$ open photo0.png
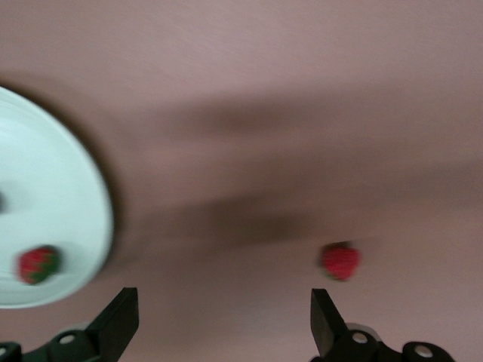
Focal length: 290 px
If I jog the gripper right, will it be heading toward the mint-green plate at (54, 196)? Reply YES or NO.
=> NO
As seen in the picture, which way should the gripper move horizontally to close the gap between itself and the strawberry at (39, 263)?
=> left
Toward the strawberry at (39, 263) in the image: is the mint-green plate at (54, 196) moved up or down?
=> down
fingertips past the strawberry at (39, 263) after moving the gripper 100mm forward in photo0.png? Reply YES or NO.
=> YES
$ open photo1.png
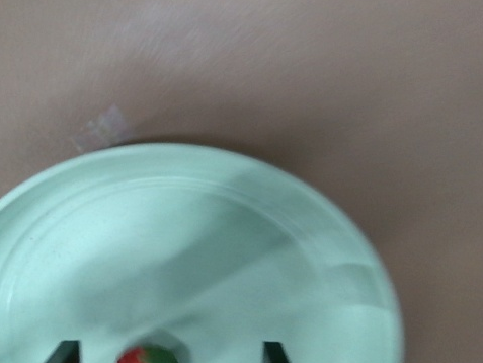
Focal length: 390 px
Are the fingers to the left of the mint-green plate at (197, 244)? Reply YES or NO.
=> YES
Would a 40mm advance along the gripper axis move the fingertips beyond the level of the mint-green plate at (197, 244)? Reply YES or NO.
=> YES
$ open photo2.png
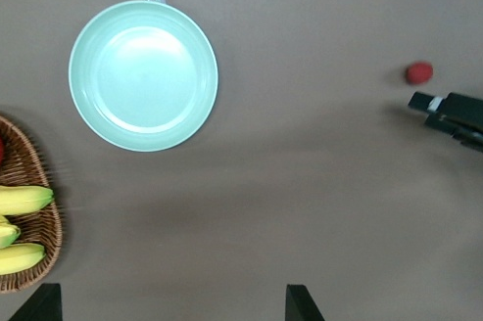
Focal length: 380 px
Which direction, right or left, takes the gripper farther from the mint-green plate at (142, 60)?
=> right
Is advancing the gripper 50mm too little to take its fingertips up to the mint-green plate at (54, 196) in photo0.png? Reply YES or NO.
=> YES
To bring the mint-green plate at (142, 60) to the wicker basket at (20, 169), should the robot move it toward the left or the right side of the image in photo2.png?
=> left
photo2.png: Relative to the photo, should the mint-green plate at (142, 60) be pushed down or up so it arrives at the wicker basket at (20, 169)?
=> down
